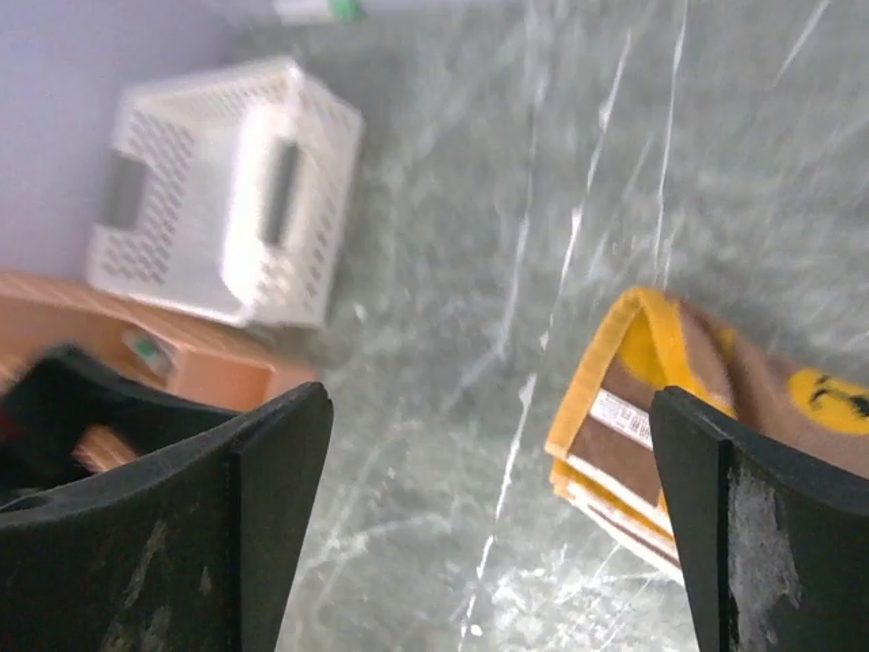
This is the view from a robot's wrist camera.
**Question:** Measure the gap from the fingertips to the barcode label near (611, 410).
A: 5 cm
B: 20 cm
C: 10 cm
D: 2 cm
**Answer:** B

